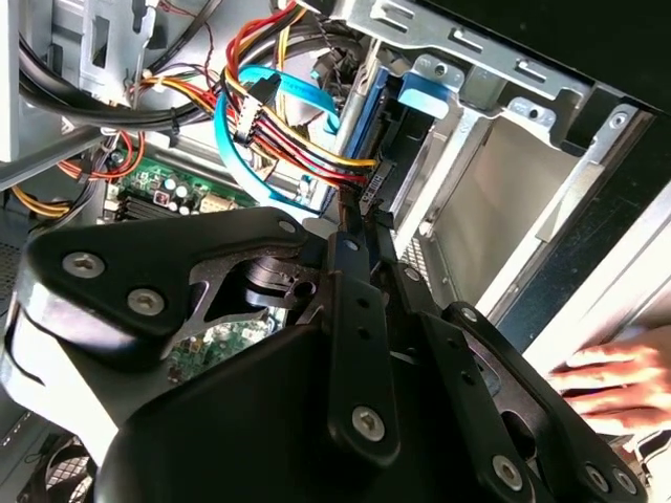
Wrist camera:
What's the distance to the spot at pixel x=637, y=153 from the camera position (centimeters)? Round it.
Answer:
13 cm.
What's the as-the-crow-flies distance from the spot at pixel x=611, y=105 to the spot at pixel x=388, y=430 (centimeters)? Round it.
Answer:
12 cm.
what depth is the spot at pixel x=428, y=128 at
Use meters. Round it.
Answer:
0.15 m.
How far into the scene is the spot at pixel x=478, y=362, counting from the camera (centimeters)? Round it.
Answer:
11 cm.
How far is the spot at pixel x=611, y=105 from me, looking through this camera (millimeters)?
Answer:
128 mm.
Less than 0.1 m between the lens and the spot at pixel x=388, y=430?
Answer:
Yes.
